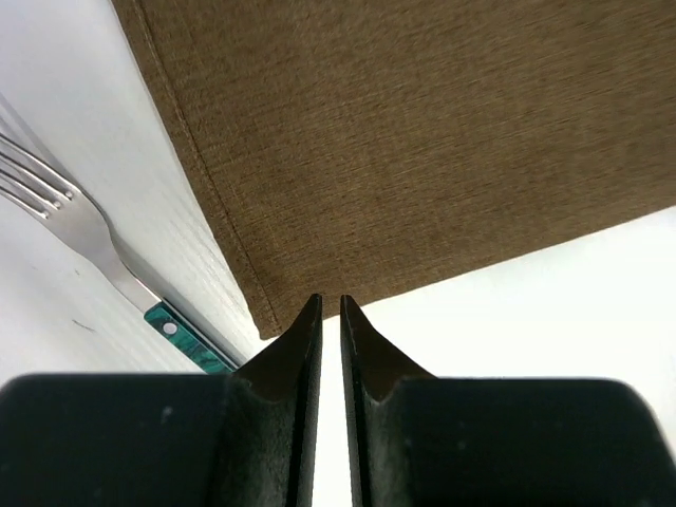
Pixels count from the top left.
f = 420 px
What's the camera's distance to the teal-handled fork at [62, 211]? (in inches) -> ~6.9in.
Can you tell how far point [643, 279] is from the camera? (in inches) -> ~8.8in.
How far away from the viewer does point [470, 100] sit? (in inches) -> ~6.9in.
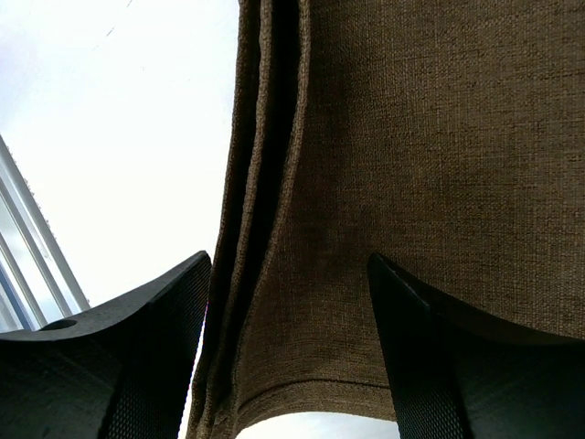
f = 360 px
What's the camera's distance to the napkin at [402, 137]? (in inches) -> ~5.4in.
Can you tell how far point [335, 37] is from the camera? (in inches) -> ~5.5in.
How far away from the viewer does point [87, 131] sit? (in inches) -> ~8.3in.
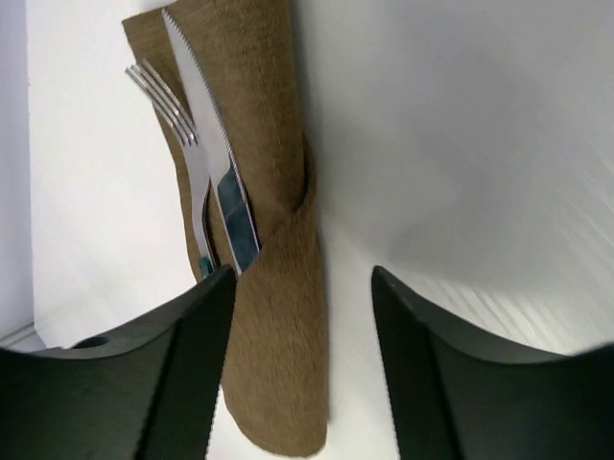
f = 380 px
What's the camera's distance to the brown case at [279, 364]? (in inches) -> ~7.5in.
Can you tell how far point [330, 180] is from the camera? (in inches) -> ~6.1in.
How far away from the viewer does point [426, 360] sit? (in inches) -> ~3.1in.
